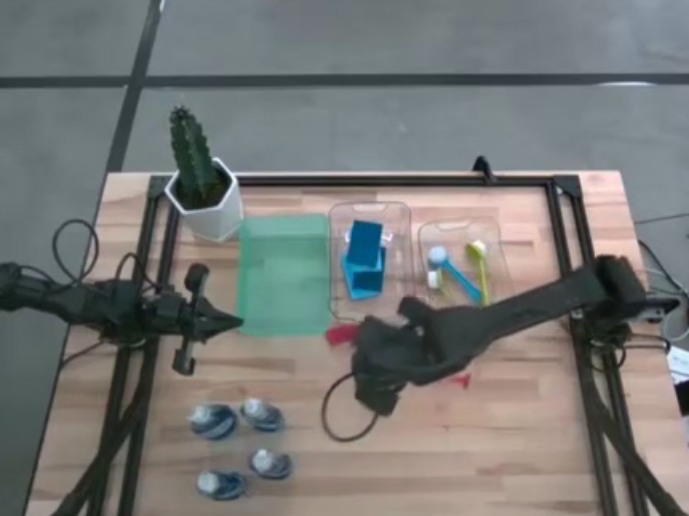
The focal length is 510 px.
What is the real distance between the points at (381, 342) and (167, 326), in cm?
34.8
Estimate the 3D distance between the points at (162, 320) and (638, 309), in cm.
68.3
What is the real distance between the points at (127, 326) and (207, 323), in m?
0.134
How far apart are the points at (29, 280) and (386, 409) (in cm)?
65.0
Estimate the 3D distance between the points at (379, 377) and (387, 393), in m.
0.132
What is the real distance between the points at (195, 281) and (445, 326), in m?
0.446
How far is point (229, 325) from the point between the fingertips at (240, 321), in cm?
2.0
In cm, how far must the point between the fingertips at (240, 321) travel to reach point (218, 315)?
3.9
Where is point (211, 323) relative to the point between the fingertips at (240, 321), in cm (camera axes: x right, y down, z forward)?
-4.5, 0.1, -1.3
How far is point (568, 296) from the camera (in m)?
0.635
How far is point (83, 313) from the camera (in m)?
0.852
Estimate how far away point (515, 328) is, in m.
0.634
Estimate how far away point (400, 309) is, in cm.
81.7
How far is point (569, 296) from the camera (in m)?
0.634
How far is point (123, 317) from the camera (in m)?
0.803
